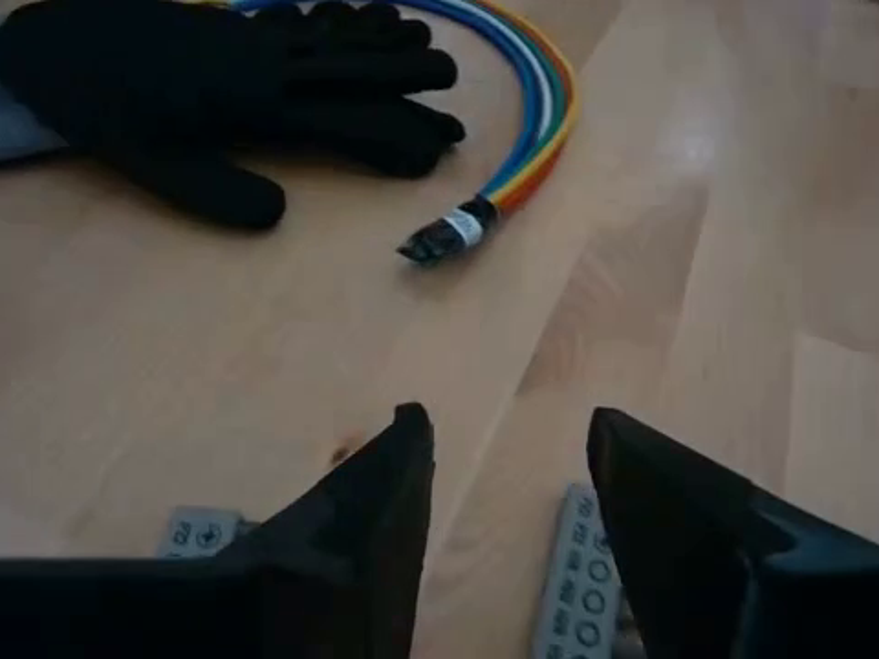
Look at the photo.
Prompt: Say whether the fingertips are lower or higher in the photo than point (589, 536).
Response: higher

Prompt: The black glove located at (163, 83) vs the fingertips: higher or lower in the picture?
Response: higher

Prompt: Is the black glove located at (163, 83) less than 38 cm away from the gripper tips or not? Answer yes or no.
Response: yes

